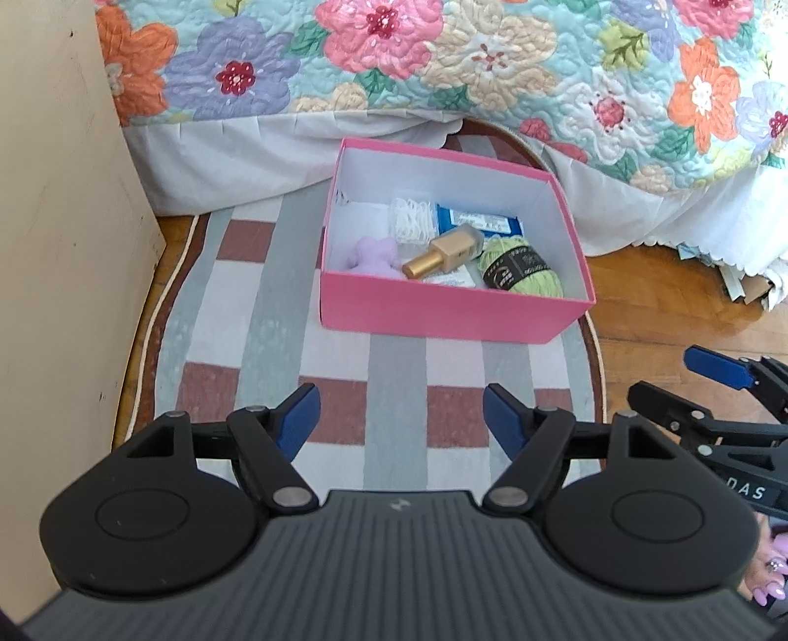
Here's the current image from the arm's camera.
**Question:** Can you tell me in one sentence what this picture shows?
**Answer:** A black gripper with blue pads is held above an open pink box of small items, which sits on a checked mat beside a bed with a flowery cover.

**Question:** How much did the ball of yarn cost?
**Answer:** The photo doesn't show what the yarn cost.

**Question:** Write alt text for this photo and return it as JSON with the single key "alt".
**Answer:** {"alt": "View over a black gripper of an open pink box holding a bottle, yarn and other small items on a checked mat by a bed"}

**Question:** How far is the lilac plush toy located at (375, 254) from where the picture was taken?
**Answer:** I'd say 42.5 centimeters.

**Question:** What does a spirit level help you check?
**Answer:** Whether a surface is level or upright

**Question:** How wide is the gold-capped bottle located at (446, 254) from the gripper's point of view?
**Answer:** 4.4 centimeters

